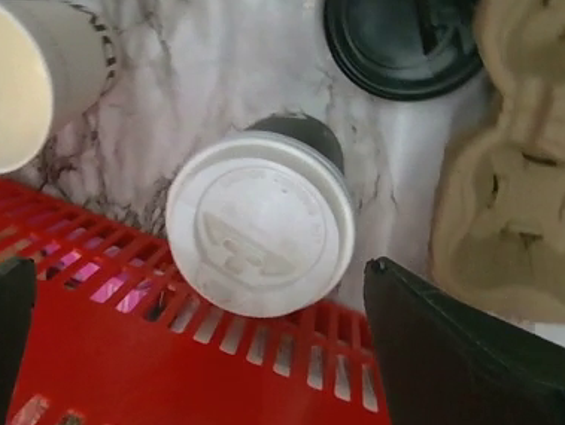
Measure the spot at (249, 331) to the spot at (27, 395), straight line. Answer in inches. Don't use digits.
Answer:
five inches
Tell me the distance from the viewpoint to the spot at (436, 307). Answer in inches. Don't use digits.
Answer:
four inches
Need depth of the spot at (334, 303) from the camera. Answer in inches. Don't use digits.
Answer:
sixteen inches
